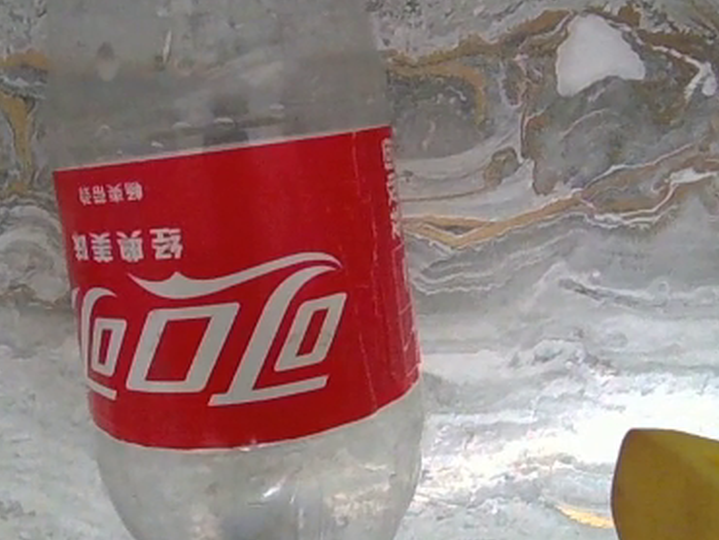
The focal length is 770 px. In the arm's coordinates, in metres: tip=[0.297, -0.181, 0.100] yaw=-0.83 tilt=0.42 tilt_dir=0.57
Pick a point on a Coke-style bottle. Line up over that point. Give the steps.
Coke-style bottle: at (236, 307)
Where the gripper would land: (273, 417)
Error right in the picture ≈ -0.006 m
Error up in the picture ≈ 0.017 m
Picture right, in the arm's axes = (cos(yaw), sin(yaw)) = (cos(-0.83), sin(-0.83)) = (0.675, -0.738)
Picture up, in the arm's axes = (-sin(yaw), cos(yaw)) = (0.738, 0.675)
Move = error right · picture right + error up · picture up = -0.006 · (0.675, -0.738) + 0.017 · (0.738, 0.675) = (0.008, 0.016) m
Goal = tip + move = (0.297, -0.181) + (0.008, 0.016) = (0.305, -0.165) m
Distance to move = √(0.008² + 0.016²) = 0.018 m
Lined up to begin with (within 0.02 m)? 0.018 < 0.02, so yes
